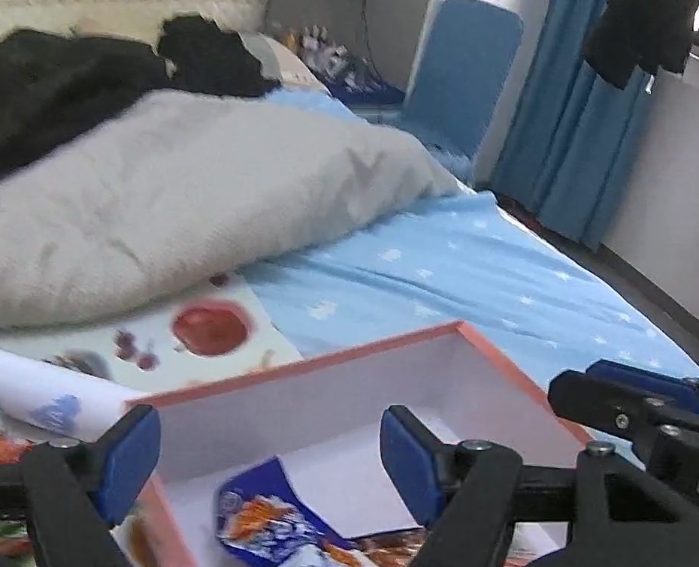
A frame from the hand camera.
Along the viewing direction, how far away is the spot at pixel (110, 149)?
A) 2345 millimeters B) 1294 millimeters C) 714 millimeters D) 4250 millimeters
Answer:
C
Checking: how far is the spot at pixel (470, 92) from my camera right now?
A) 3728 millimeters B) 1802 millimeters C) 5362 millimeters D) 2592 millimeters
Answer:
B
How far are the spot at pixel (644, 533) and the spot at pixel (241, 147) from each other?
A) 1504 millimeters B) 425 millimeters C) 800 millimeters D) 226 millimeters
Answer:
C
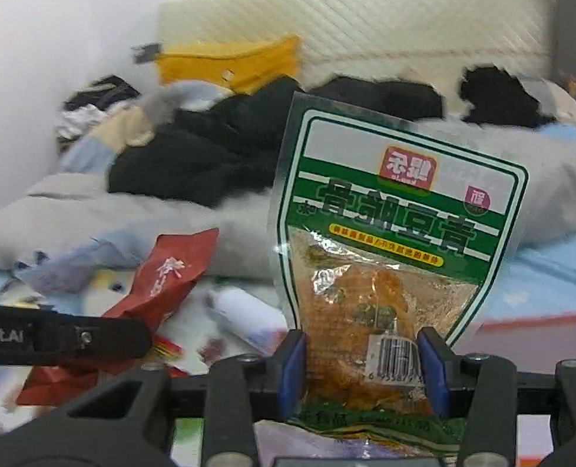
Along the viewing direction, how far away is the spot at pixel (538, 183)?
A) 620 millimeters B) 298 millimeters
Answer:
A
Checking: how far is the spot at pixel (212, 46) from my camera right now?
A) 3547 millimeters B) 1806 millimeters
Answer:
B
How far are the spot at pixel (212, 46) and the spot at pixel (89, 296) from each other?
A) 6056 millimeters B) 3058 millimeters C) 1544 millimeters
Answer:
C
